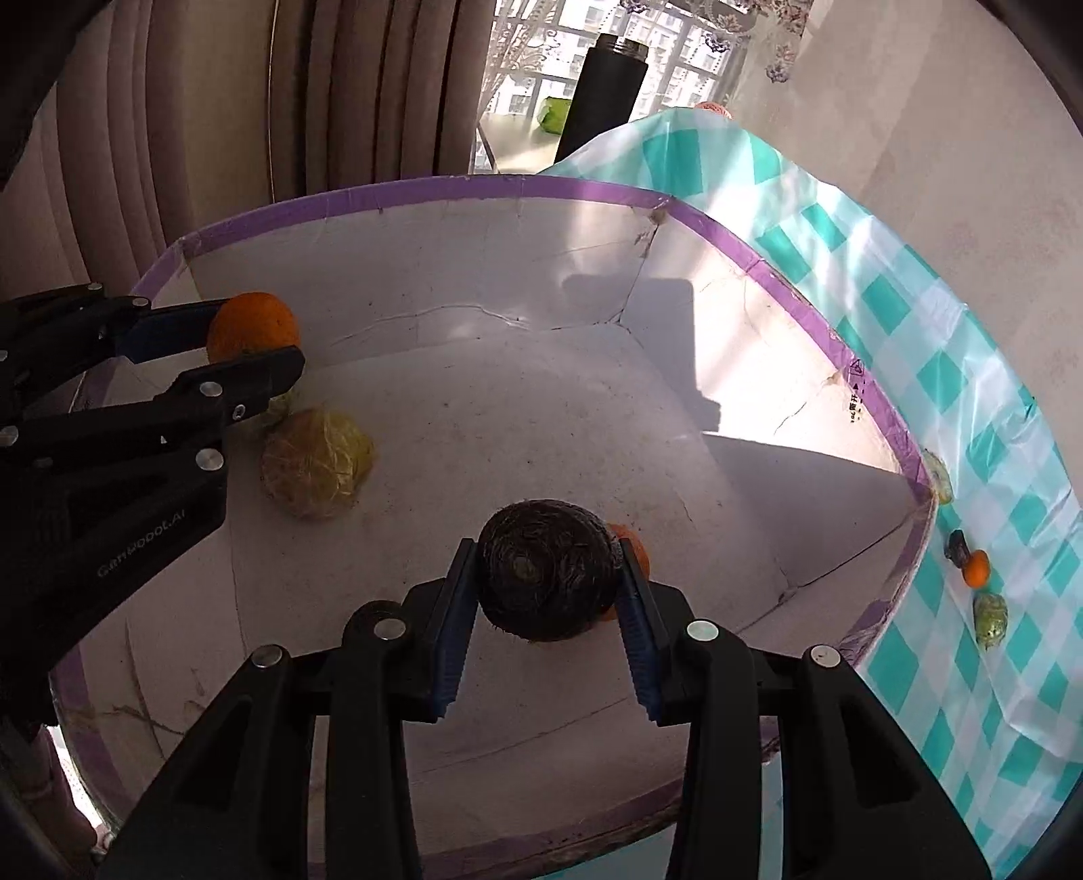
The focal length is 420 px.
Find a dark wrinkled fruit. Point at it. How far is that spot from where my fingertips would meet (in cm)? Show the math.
Where the fingertips would meet: pixel (548, 564), depth: about 12.9 cm
Dark wrinkled fruit: pixel (550, 560), depth: about 10.3 cm
Ahead = object depth - fingertip depth = 10.3 - 12.9 = -2.6 cm
Right of the fingertips: about 0.0 cm
Down from the fingertips: about -0.8 cm
Distance = sqrt(ahead^2 + right^2 + down^2) = sqrt((-2.6)^2 + 0.0^2 + (-0.8)^2) = 2.7 cm
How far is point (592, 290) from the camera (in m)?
0.288
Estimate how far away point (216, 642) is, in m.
0.135
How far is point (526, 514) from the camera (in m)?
0.111
